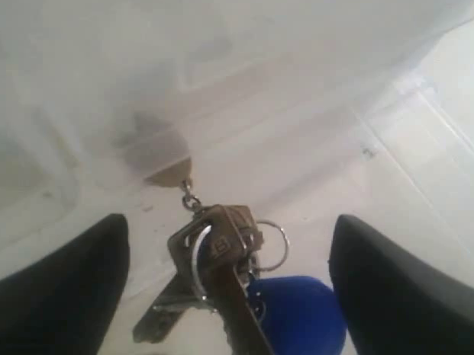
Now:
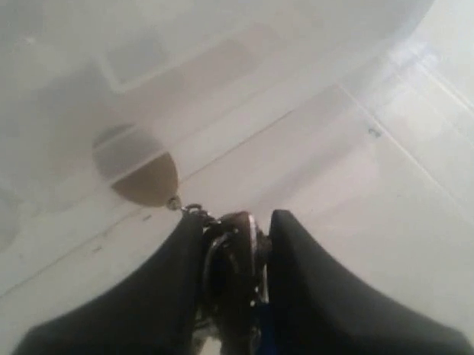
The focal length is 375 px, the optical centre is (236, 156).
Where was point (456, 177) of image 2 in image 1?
[444, 203]
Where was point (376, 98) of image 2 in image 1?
[377, 121]
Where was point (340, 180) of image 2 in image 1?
[336, 194]
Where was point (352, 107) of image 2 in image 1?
[353, 127]
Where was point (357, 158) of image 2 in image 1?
[354, 175]
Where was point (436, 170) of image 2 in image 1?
[426, 194]
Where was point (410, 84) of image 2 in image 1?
[409, 111]
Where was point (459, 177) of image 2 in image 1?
[446, 203]
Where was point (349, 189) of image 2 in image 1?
[343, 203]
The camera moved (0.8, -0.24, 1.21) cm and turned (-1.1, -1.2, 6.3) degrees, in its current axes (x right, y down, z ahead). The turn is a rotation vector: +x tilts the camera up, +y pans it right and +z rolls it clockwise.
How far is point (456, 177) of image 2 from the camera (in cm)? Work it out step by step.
In image 1: (444, 203)
Lens distortion: small
Without the rotation = (444, 203) rotated by (1.1, 1.2, -6.3) degrees = (458, 172)
Shift in y = 172 - 177 = -5 px, too small to triangulate
Estimated depth ~ 22.5 cm
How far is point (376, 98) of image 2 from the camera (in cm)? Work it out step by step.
In image 1: (377, 121)
Lens distortion: small
Without the rotation = (377, 121) rotated by (1.1, 1.2, -6.3) degrees = (381, 98)
Shift in x = 381 - 376 = 5 px, too small to triangulate
Estimated depth ~ 24.8 cm
